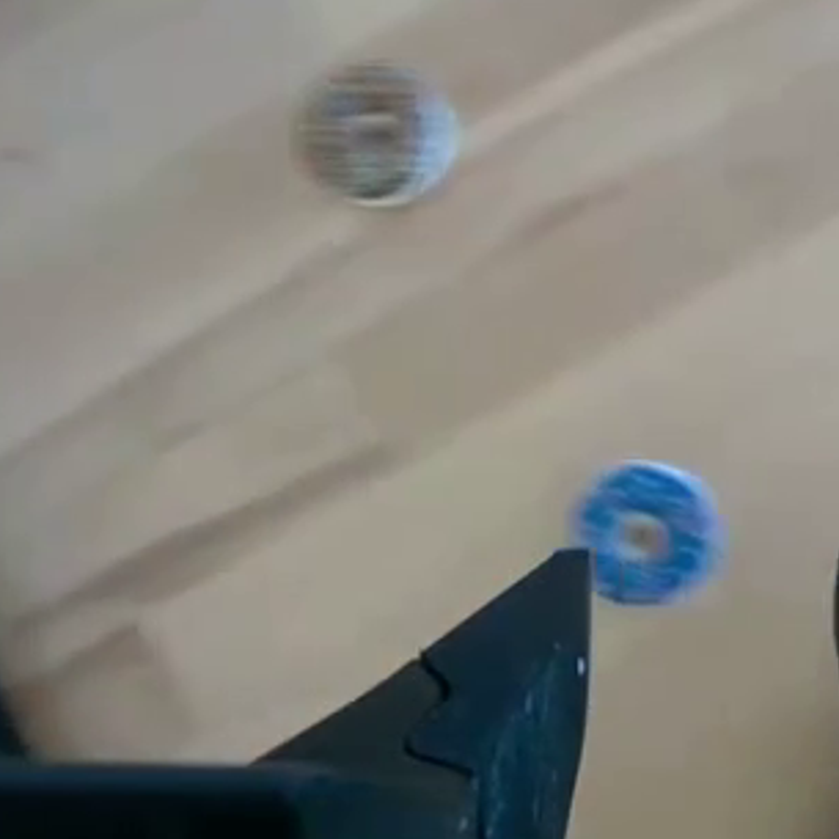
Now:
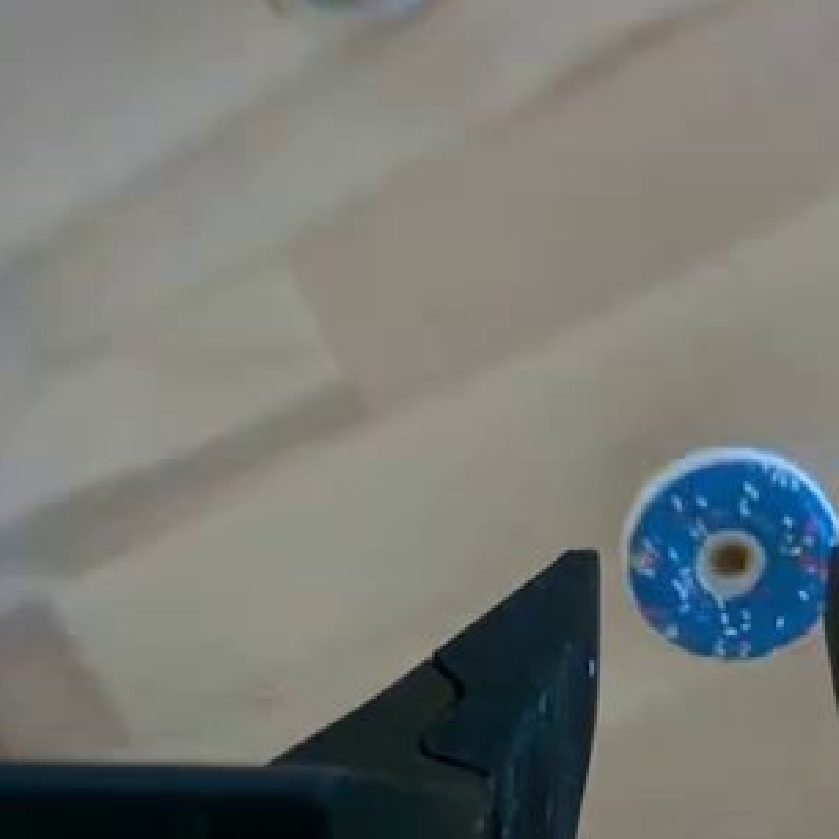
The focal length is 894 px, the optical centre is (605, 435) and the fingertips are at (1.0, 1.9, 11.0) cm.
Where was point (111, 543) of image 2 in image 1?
[193, 573]
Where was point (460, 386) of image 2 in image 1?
[451, 438]
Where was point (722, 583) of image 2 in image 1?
[643, 542]
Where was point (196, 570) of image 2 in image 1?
[256, 590]
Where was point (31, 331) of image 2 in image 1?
[141, 424]
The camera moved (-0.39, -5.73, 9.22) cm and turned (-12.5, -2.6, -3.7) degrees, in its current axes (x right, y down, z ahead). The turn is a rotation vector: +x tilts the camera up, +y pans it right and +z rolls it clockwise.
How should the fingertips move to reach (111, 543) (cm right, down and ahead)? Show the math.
Same point in image 1: (193, 573)
Lens distortion: small
With the camera's turn undone = (193, 573) rotated by (12.5, 2.6, 3.7) degrees = (242, 351)
Shift in y = 351 - 543 = -192 px
Pixels from centre = 351 - 435 = -84 px
Depth = (focal length × move down - pixels from centre × move ahead) / shift = (894 × (-5.73) - (-84) × 9.22) / (-192) = (-5122.62 - (-774.48)) / (-192) = -4348.14 / (-192) = 22.6 cm
Right of the camera ≈ -12.6 cm
Down from the camera ≈ 2.8 cm
Offset = (right, down, depth) - fingertips = (-12.6, 2.8, 22.6) - (1.0, 1.9, 11.0) = (-13.6, 0.9, 11.6) cm
Is that point where the fingertips would close? no
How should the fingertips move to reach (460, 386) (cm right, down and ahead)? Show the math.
Same point in image 1: (451, 438)
Lens distortion: small
With the camera's turn undone = (451, 438) rotated by (12.5, 2.6, 3.7) degrees = (496, 232)
Shift in y = 232 - 386 = -154 px
Pixels from centre = 232 - 435 = -203 px
Depth = (focal length × move down - pixels from centre × move ahead) / shift = (894 × (-5.73) - (-203) × 9.22) / (-154) = (-5122.62 - (-1871.66)) / (-154) = -3250.96 / (-154) = 21.1 cm
Right of the camera = (x - centre x) × depth / focal length = (460 - 605) × 21.1 / 894 = -3.4 cm
Down from the camera = (y - centre y) × depth / focal length = (386 - 435) × 21.1 / 894 = -1.2 cm
Offset = (right, down, depth) - fingertips = (-3.4, -1.2, 21.1) - (1.0, 1.9, 11.0) = (-4.4, -3.1, 10.1) cm
Is that point where the fingertips would close? no
